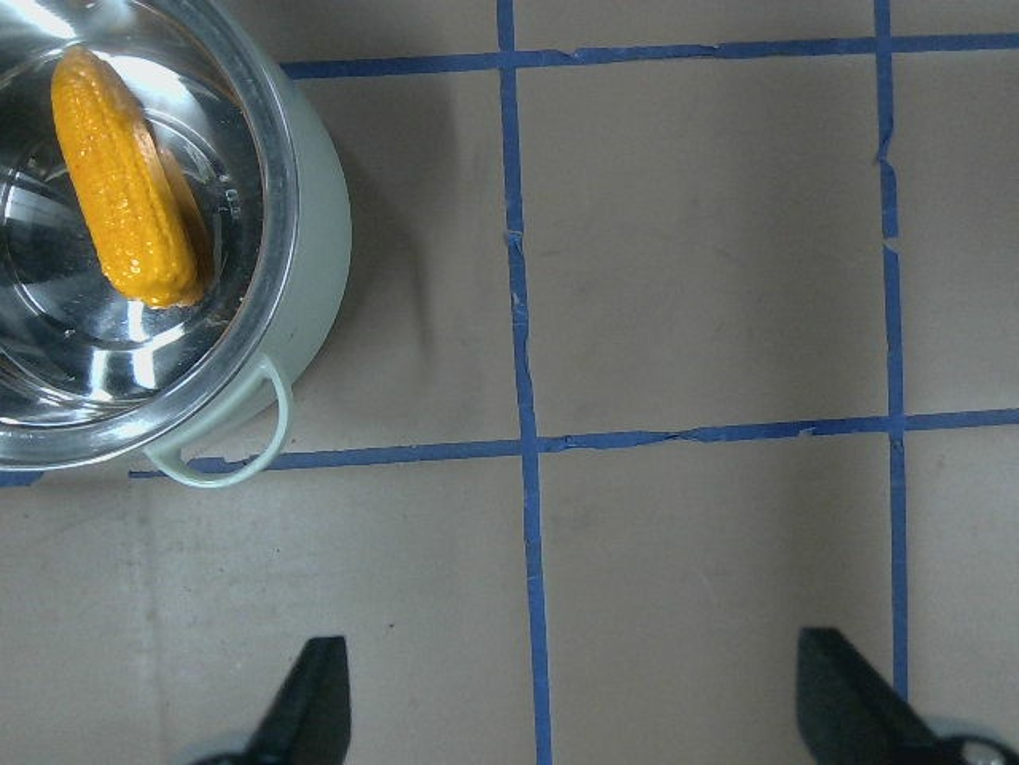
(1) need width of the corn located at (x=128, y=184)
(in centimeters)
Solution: ~5.6 centimeters
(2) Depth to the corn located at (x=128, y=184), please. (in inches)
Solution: ~14.5 inches
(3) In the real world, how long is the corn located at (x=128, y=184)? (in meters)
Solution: ~0.138 meters
